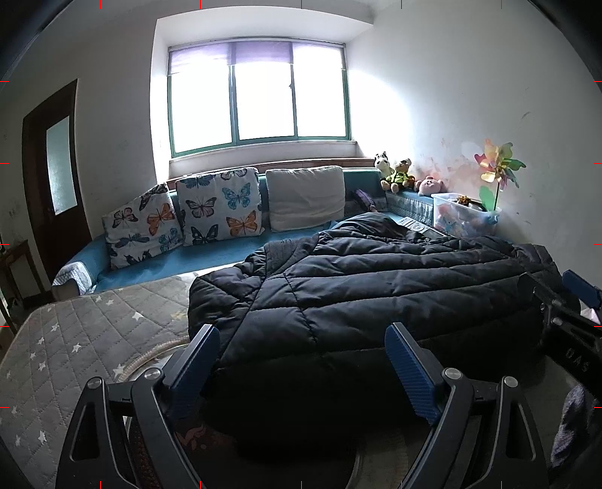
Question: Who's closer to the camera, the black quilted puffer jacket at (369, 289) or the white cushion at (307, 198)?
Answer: the black quilted puffer jacket

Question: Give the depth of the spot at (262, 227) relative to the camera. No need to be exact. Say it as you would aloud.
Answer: two hundred twenty-three centimetres

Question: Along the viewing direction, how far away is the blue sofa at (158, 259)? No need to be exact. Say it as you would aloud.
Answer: one hundred eighty-two centimetres

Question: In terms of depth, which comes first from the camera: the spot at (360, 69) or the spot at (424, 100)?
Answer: the spot at (424, 100)

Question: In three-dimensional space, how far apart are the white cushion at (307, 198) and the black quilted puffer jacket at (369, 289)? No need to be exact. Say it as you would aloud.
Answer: two hundred two centimetres

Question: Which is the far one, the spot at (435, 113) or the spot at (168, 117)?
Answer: the spot at (168, 117)

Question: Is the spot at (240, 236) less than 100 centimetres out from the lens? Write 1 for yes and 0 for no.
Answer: 0

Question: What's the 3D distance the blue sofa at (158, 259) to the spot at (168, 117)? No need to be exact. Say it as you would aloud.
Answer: two hundred thirteen centimetres

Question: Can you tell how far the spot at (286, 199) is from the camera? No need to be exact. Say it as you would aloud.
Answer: two hundred fifteen centimetres

